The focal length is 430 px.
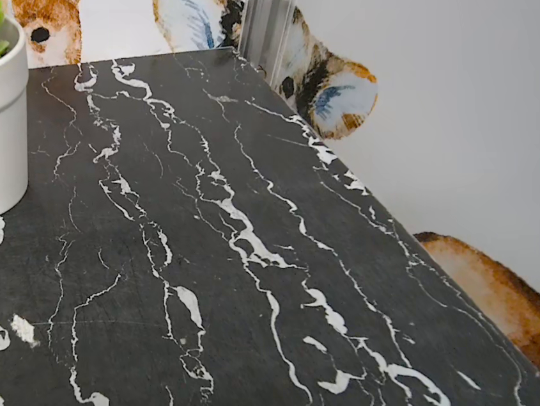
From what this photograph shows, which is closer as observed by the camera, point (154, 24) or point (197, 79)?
point (197, 79)

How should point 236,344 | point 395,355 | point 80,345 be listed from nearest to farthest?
point 80,345 → point 236,344 → point 395,355

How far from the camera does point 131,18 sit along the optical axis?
0.435m

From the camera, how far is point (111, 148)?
31.0 centimetres

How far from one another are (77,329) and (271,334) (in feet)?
0.325

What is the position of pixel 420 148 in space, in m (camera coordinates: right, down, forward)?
(0.098, -0.033, 0.365)

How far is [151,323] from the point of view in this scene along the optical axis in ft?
0.681

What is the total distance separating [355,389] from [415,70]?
9.06 inches

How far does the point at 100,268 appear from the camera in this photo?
225 millimetres

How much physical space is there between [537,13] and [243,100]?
187 millimetres

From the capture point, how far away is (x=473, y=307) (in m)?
0.273

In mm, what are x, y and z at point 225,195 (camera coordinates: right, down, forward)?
(-32, -4, 297)

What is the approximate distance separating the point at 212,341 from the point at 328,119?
28.3 centimetres

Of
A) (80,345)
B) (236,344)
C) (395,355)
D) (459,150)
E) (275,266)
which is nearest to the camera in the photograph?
(80,345)

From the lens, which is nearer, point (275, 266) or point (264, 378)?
point (264, 378)

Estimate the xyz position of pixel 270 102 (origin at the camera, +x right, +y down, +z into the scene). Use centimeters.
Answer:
(-0.6, -7.8, 40.3)

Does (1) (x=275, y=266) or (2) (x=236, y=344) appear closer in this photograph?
(2) (x=236, y=344)

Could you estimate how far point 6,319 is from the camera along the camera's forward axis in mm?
185

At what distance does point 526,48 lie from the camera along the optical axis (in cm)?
30.3

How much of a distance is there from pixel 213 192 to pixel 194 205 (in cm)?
1.8

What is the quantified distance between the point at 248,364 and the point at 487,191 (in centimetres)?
19.5

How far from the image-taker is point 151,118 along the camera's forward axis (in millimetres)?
350

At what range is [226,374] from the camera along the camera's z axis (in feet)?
0.650
